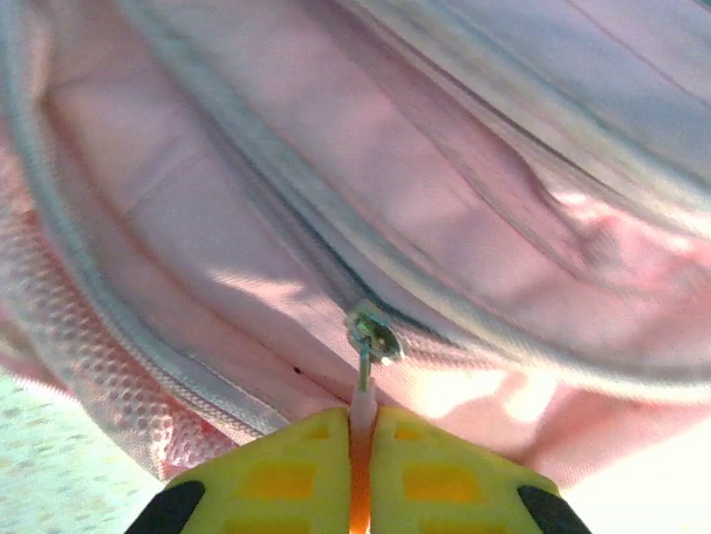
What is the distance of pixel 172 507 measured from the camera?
58 mm

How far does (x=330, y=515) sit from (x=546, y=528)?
0.026 m

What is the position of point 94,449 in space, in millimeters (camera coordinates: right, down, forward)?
(-100, 70, 172)

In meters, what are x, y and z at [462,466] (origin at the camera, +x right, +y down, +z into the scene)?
(0.016, 0.031, 0.069)

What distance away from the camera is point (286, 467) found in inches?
2.78

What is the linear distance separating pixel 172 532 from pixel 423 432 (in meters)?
0.042

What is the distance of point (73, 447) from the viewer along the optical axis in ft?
0.557

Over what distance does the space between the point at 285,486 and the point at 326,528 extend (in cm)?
1.7

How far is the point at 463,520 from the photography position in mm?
57

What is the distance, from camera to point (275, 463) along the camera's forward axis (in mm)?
71

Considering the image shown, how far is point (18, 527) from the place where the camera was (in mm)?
164

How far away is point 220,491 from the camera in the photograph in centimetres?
6.2

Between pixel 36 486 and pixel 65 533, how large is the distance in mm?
21

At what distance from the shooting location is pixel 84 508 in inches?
6.68

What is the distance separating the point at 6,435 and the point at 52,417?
1.6cm

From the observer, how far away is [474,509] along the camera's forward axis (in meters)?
0.058

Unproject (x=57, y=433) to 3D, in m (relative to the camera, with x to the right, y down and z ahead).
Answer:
(-0.112, 0.063, 0.168)
